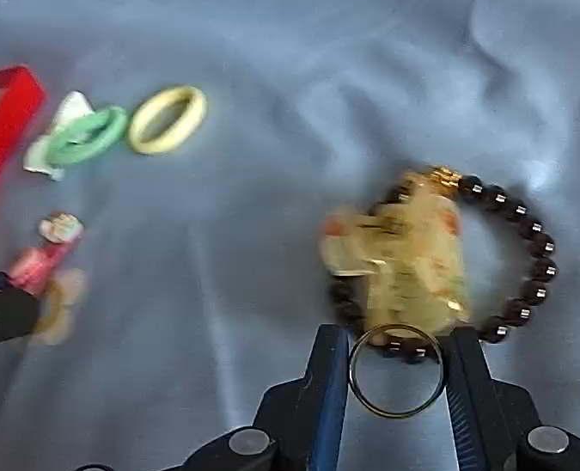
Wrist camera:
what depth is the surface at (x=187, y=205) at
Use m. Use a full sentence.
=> By my estimate, the surface at (x=187, y=205) is 0.203m from the camera.
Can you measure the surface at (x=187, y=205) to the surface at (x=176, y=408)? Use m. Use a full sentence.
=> Going straight from the surface at (x=187, y=205) to the surface at (x=176, y=408) covers 0.080m.
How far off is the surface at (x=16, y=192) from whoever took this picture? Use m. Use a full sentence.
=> In this image, the depth of the surface at (x=16, y=192) is roughly 0.262m.
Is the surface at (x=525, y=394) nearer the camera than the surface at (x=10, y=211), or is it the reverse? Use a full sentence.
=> Between the surface at (x=525, y=394) and the surface at (x=10, y=211), the lens is nearest to the surface at (x=525, y=394).
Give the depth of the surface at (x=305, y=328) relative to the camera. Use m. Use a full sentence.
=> The surface at (x=305, y=328) lies at roughly 0.156m from the camera.
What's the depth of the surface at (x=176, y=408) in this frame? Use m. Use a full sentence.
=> The surface at (x=176, y=408) has a depth from the camera of 0.154m.
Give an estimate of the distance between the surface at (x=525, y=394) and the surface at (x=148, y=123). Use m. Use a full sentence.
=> As the crow flies, the surface at (x=525, y=394) to the surface at (x=148, y=123) is 0.204m.
